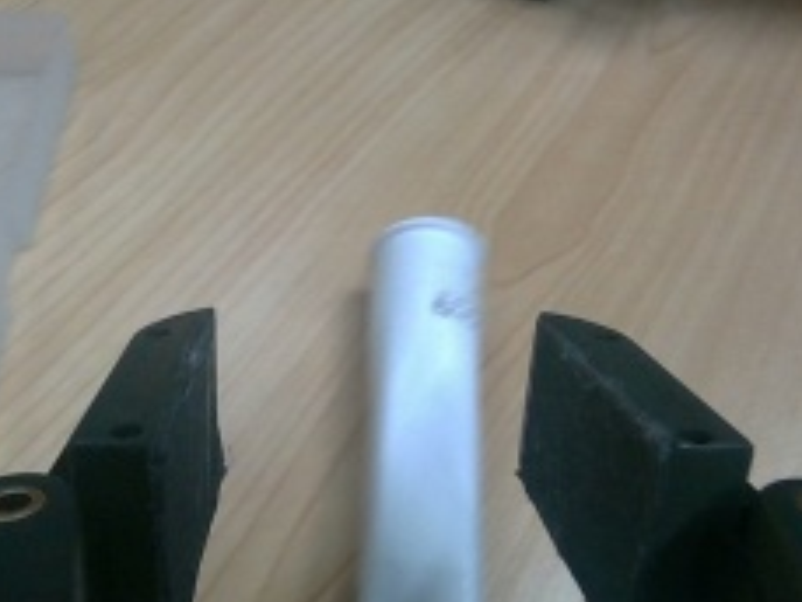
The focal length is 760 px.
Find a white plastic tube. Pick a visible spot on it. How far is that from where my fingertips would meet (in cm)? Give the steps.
Where the fingertips would meet: at (369, 400), depth: about 11.4 cm
White plastic tube: at (422, 558), depth: about 13.3 cm
Ahead = object depth - fingertip depth = 13.3 - 11.4 = 1.9 cm
Right of the fingertips: about 1.1 cm
Down from the fingertips: about 2.9 cm
Straight-line distance = sqrt(ahead^2 + right^2 + down^2) = sqrt(1.9^2 + 1.1^2 + 2.9^2) = 3.6 cm
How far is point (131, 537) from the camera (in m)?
0.07
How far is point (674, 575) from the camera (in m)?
0.07
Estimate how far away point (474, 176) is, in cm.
21.4
